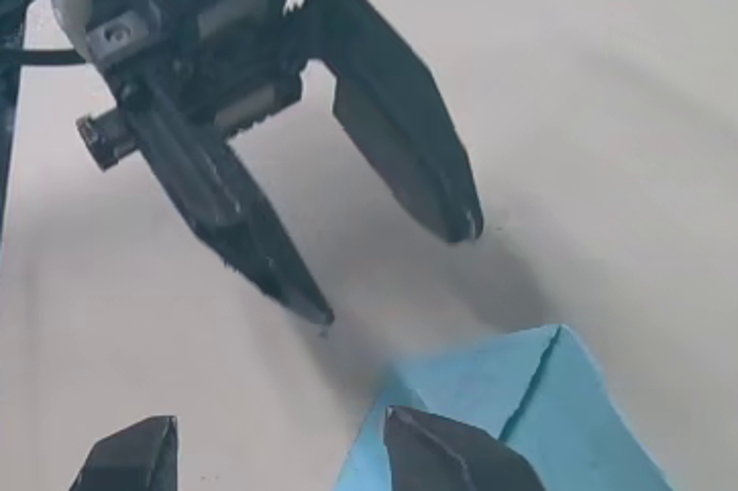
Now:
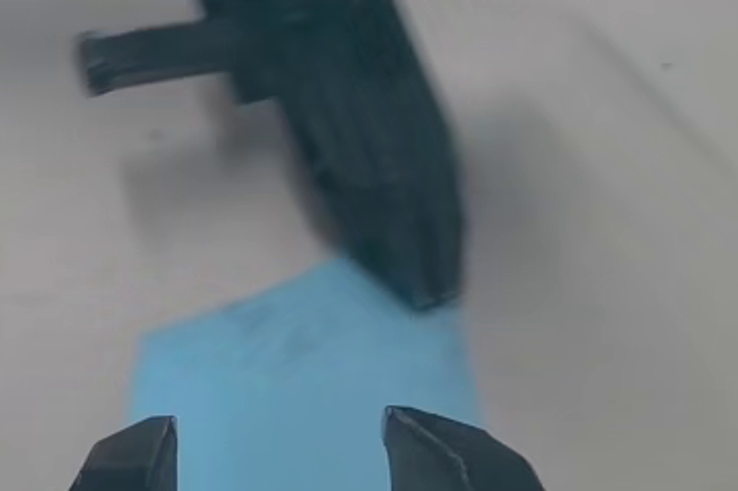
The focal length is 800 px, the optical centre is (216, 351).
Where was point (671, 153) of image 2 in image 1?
out of view
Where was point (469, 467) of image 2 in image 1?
on the gripper
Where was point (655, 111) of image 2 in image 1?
out of view
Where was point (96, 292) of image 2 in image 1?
[281, 463]
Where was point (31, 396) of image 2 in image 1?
out of view
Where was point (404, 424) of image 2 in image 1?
on the gripper
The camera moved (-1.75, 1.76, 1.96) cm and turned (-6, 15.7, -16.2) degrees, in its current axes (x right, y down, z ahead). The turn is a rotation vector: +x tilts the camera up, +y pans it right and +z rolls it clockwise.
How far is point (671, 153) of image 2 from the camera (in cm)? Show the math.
Match in image 1: out of view, so can't triangulate
Depth by eye ≈ 21.9 cm
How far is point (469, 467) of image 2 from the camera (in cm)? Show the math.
Match in image 1: it moves with the camera, so can't triangulate
Depth by eye ≈ 7.6 cm
